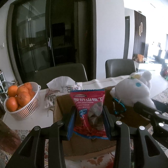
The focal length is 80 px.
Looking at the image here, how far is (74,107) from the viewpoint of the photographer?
11.0 cm

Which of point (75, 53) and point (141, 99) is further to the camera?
point (75, 53)

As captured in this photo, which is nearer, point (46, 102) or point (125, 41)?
point (46, 102)

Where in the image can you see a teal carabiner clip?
[120, 106]

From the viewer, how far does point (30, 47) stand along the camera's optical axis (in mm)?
1049

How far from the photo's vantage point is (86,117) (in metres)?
0.10

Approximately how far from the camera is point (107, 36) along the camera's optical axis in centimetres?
116.0

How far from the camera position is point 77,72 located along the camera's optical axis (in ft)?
1.74

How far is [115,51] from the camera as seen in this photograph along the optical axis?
1.34 metres

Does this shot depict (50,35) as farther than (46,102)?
Yes

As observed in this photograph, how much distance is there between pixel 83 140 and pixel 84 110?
0.19 m

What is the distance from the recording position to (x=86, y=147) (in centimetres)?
19.4

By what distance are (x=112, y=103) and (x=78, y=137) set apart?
0.17m

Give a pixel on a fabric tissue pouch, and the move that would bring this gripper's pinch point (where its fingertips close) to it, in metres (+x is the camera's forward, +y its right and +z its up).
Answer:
(59, 90), offset (0.239, -0.127, 0.010)

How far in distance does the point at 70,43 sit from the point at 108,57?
0.75 m

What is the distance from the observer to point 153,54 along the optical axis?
2345 mm

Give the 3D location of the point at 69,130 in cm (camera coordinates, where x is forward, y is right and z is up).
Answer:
(7.0, -1.6, -4.8)

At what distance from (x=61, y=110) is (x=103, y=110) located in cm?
15.2

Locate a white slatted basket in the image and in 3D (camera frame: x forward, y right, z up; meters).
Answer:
(29, 110), at (0.297, -0.262, -0.118)

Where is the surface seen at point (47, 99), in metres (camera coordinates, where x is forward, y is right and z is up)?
(0.344, -0.173, -0.072)

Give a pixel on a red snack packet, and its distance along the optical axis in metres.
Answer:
(90, 110), 0.104 metres
